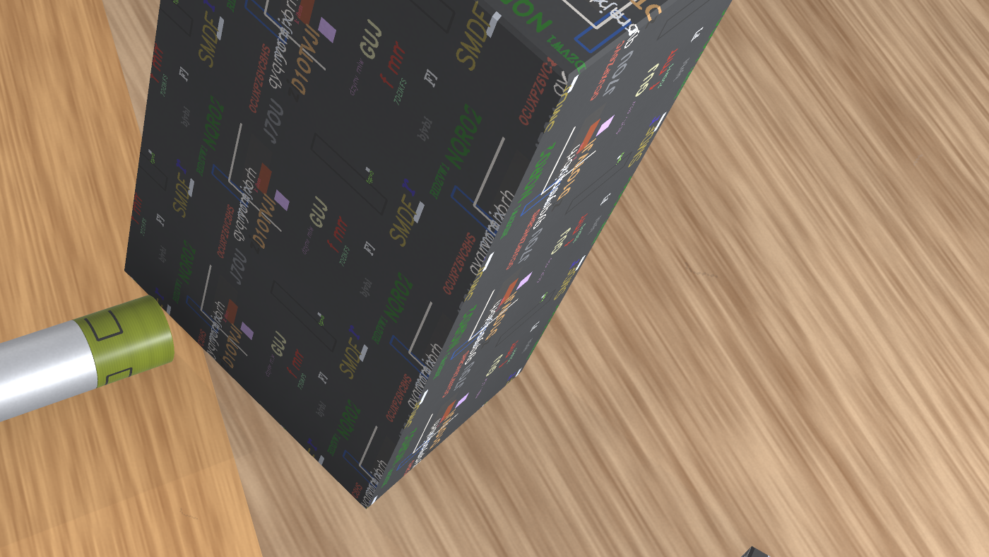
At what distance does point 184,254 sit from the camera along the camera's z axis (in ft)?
1.32

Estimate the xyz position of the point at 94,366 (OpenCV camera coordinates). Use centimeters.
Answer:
(-9.9, 2.2, 39.8)

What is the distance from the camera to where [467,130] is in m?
0.30

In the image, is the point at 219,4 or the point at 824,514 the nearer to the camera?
the point at 219,4

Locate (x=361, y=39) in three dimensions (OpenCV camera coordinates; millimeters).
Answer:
(-25, -45, 302)

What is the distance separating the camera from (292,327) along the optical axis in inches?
15.13

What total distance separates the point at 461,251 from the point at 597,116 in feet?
0.13

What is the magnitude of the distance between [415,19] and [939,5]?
13.35 inches

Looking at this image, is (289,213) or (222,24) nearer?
(222,24)

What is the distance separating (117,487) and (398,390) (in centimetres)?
8.3

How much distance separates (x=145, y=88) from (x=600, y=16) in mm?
222

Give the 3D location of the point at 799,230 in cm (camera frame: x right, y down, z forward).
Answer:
(9.5, -1.5, 50.2)

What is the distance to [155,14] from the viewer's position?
481mm

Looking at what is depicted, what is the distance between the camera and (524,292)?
0.37 meters

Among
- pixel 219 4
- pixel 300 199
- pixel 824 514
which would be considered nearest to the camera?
pixel 219 4

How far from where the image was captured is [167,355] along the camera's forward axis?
16.10 inches

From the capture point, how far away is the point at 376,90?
1.010ft

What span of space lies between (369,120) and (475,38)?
0.04 meters

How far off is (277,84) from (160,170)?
0.07 m

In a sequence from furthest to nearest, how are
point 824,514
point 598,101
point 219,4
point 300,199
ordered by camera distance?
1. point 824,514
2. point 300,199
3. point 219,4
4. point 598,101

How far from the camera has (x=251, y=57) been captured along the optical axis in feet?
1.08

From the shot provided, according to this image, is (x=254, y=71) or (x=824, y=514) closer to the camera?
(x=254, y=71)

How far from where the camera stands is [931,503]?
0.46m
